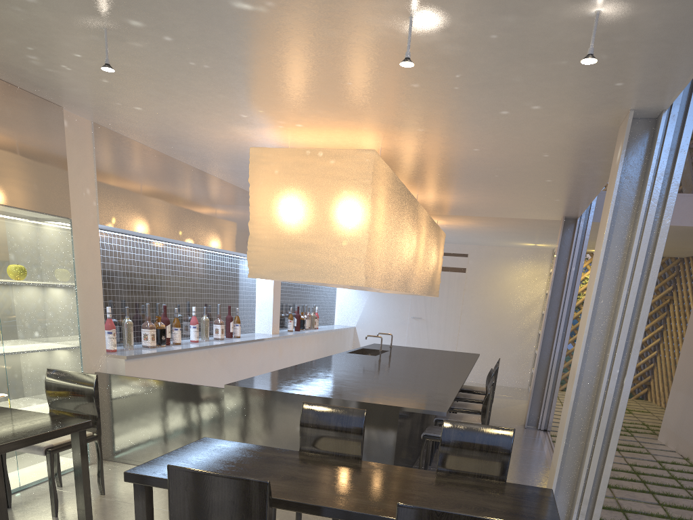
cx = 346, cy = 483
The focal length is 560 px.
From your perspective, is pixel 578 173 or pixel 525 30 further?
pixel 578 173

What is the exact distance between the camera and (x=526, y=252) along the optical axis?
16.3ft

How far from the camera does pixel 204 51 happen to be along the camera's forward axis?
1.29 metres

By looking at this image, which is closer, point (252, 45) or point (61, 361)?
point (252, 45)

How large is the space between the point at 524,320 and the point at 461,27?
432 cm

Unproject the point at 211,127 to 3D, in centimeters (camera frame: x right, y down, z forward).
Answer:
(-47, -123, 192)

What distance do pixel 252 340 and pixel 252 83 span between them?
6.10 ft

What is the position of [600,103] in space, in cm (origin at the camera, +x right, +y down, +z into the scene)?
(65, -97, 142)

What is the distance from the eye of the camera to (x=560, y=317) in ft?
10.8

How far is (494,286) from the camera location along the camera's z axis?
5.11 m

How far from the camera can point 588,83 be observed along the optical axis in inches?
51.3

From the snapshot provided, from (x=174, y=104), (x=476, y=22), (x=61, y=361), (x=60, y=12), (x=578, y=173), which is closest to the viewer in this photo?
(x=476, y=22)

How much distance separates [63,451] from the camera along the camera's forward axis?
207 cm

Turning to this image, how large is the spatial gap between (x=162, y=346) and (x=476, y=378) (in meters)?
3.52

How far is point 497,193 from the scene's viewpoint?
2.65 m

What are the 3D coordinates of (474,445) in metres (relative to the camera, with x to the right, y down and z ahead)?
(0.35, -0.10, 1.51)

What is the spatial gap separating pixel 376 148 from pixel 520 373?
11.8ft

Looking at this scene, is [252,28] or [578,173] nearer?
[252,28]

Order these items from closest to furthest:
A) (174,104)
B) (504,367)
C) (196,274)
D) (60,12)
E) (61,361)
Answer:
1. (60,12)
2. (174,104)
3. (61,361)
4. (196,274)
5. (504,367)

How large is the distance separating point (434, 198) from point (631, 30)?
6.45 ft

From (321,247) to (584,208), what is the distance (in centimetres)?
171

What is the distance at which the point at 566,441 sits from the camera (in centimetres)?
179

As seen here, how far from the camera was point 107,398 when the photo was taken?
220 cm
